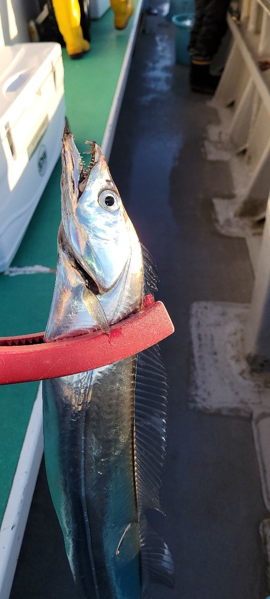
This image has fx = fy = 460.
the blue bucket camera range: 233.0 cm.
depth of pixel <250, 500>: 81.7 cm.
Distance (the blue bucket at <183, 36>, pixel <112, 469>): 241.6 cm.
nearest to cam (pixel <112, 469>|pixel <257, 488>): Pixel <112, 469>.
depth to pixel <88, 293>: 40.6 cm.
